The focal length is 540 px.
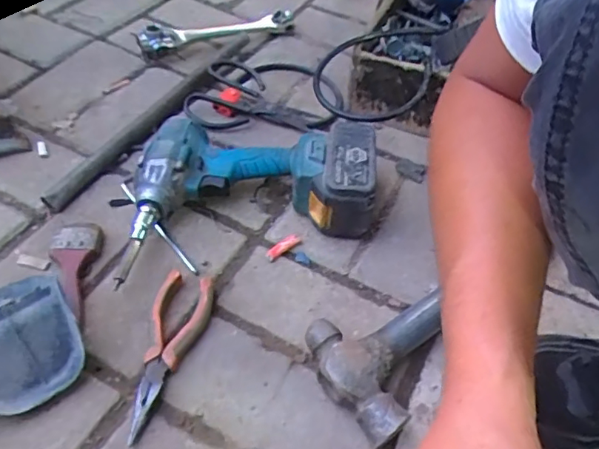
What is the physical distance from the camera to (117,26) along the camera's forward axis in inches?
31.55

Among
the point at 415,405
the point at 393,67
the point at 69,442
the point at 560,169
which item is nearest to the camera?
the point at 560,169

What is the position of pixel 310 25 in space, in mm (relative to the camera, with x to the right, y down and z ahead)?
(18, -319, 870)

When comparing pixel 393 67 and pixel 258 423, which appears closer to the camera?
pixel 258 423

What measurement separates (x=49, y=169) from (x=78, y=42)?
280 mm

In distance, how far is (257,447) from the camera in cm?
43.0

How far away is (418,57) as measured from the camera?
70.1 cm

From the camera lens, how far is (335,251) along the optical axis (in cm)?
56.6

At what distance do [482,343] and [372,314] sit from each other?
0.893 feet

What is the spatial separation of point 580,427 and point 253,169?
377 millimetres

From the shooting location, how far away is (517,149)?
320mm

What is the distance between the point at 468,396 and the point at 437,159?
0.513 ft

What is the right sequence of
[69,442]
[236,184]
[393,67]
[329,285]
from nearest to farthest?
1. [69,442]
2. [329,285]
3. [236,184]
4. [393,67]

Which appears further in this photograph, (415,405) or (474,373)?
(415,405)

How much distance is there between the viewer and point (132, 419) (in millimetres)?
435

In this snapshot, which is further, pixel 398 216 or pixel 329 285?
pixel 398 216

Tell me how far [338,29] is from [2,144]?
0.520 m

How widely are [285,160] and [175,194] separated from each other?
12.2 centimetres

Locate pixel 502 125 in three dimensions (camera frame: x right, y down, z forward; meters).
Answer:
(0.122, -0.060, 0.327)

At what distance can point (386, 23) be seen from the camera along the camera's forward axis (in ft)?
2.437

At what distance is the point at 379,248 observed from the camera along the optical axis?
0.575 m

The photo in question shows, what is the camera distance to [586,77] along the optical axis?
157mm

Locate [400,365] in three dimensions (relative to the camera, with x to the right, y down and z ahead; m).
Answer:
(0.089, 0.126, 0.485)
